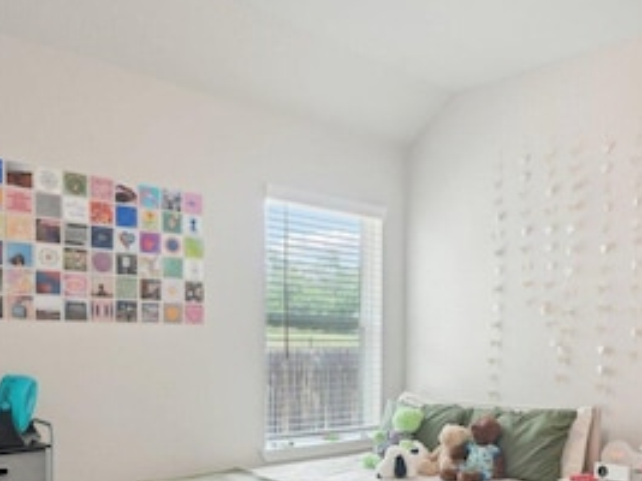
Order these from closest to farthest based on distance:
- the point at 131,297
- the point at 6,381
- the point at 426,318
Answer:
the point at 6,381
the point at 131,297
the point at 426,318

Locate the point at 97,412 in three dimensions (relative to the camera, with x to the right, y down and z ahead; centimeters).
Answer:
(-100, 80, 337)

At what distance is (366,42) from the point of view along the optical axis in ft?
12.4

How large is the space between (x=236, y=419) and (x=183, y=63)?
5.86 feet

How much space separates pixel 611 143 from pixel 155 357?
250cm

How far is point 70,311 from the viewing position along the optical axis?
3.37 metres

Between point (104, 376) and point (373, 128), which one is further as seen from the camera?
point (373, 128)

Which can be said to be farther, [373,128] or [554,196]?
[373,128]

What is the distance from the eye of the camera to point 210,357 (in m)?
3.73

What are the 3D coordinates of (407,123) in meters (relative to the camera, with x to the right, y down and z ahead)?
(0.56, -0.70, 4.49)

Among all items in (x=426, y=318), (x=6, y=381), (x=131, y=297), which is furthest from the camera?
(x=426, y=318)

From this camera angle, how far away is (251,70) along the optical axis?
3.84 metres

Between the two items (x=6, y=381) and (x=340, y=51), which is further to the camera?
(x=340, y=51)

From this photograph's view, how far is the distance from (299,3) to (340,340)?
1873 mm

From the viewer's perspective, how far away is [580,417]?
330cm

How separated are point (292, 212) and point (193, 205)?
0.62 metres

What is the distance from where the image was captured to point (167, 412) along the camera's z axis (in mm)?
3559

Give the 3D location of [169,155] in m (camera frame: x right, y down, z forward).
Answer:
(-0.71, -0.39, 3.74)

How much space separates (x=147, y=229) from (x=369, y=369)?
161cm

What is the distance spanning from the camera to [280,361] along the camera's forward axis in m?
4.02

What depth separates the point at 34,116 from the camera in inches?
134

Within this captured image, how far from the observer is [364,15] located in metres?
3.51

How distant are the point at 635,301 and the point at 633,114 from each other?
927 millimetres
